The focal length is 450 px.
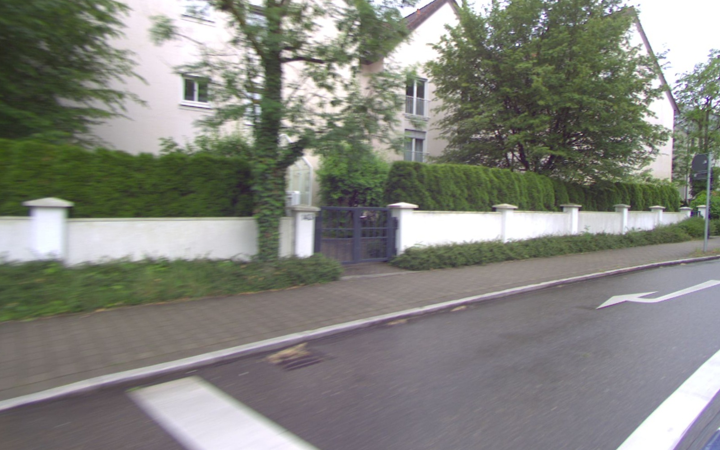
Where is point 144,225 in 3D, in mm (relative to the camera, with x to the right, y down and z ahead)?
(-3406, 1, 7203)

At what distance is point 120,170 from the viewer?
7285 millimetres

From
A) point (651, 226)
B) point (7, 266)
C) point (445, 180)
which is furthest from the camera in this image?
point (651, 226)

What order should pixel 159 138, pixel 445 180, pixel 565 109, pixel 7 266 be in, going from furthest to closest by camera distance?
pixel 565 109 → pixel 159 138 → pixel 445 180 → pixel 7 266

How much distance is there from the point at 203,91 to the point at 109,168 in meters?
2.20

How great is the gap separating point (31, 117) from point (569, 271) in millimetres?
11164

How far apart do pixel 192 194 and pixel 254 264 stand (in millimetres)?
1627

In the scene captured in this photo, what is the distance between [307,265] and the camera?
804cm

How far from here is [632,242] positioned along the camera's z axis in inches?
626

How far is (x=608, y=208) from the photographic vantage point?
17.0 m

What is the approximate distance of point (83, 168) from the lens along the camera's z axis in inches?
274

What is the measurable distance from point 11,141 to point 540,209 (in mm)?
12820

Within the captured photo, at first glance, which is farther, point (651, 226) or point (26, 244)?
point (651, 226)

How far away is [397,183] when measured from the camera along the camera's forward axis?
432 inches

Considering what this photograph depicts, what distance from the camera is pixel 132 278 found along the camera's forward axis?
658 cm

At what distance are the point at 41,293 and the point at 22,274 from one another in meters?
0.54

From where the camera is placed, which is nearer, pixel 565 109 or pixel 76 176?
pixel 76 176

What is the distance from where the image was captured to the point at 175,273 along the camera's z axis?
6.97 metres

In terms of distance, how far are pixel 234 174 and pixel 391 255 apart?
3.90m

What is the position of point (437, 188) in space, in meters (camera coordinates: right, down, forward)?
(2.00, -0.91, 11.36)

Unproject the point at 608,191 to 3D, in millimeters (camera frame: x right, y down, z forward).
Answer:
(9581, -1241, 16966)

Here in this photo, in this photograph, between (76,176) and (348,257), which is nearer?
(76,176)

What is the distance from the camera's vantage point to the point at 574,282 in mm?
8963
